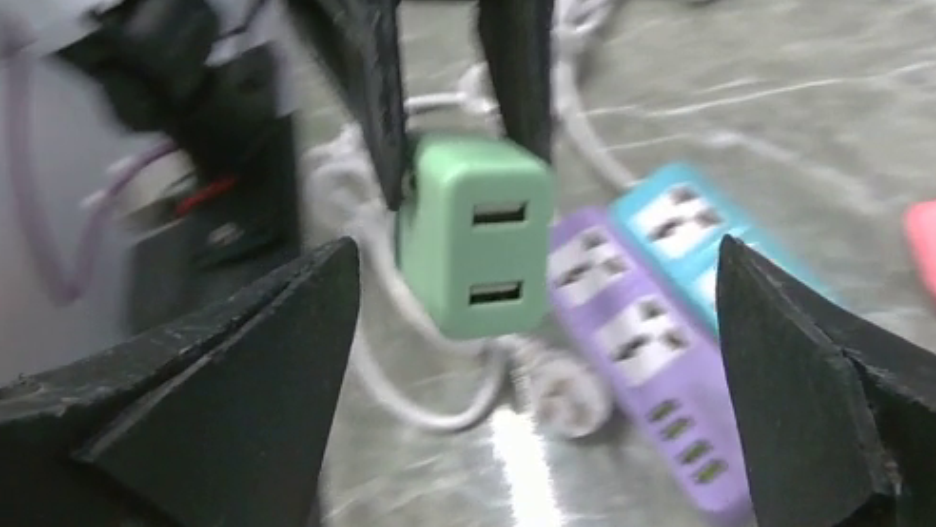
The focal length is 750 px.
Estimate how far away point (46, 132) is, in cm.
61.9
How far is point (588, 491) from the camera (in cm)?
33.8
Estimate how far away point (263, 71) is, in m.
0.572
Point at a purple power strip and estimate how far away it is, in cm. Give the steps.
Pixel: (663, 368)
Endpoints: (617, 398), (701, 335)
Size in pixels = √((701 − 617)² + (398 − 335)²) = 105 px
True size ≈ 4.6 cm
Depth = focal length × true size ÷ size in pixels = 750 × 4.6 ÷ 105 = 32.9 cm
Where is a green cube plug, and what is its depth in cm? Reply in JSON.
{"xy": [476, 215], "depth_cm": 15.9}
